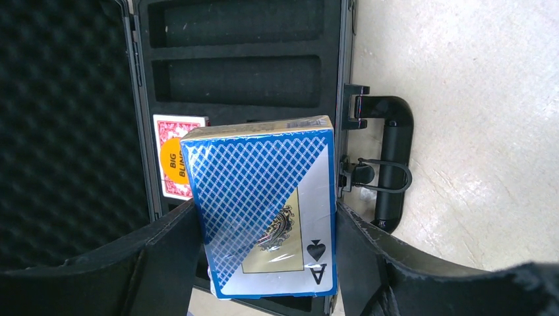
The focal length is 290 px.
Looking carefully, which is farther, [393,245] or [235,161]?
[235,161]

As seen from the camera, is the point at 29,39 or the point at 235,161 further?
the point at 29,39

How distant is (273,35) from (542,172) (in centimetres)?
25.3

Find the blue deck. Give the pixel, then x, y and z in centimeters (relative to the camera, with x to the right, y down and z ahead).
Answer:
[264,191], at (-0.8, 1.4, 12.4)

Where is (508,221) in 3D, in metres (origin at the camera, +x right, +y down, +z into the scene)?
(0.200, 0.055, 0.249)

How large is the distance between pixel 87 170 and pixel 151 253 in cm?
29.3

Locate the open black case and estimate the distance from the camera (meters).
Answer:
[237, 82], 0.276 meters

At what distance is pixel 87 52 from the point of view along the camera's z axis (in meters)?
0.29

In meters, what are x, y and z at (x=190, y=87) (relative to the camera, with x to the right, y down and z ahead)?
(-0.098, -0.075, 0.299)

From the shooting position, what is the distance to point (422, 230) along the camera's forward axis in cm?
27.9

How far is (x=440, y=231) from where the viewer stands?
27.3cm

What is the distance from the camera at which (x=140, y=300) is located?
0.08 metres

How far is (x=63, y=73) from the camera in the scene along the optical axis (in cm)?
28.2

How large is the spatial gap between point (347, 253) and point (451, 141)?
0.642ft

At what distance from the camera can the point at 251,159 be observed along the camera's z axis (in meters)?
0.12

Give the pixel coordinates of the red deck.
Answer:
(179,128)

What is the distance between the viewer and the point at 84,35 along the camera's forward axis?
0.28 m

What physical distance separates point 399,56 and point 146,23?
9.45 inches

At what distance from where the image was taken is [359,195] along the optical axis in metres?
0.28

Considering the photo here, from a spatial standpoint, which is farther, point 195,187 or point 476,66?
point 476,66
